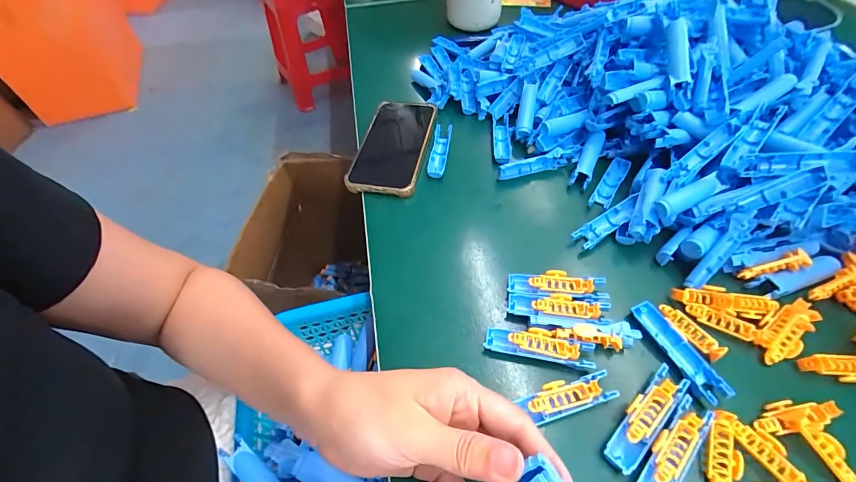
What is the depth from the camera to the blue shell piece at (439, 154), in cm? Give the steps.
Edges: (448, 124), (438, 179)
Actual span across the line of sight ≈ 6.1 cm
Span in the image = √((448 − 438)² + (179 − 124)²) = 56 px
Focal length ≈ 370 px
Distance from the camera = focal length × actual span ÷ span in the image = 370 × 6.1 ÷ 56 = 40.3 cm
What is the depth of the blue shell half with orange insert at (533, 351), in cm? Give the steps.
Edges: (484, 340), (595, 364)
Actual span across the line of sight ≈ 8.3 cm
Span in the image = √((595 − 484)² + (364 − 340)²) = 114 px
Distance from the camera = focal length × actual span ÷ span in the image = 370 × 8.3 ÷ 114 = 26.9 cm
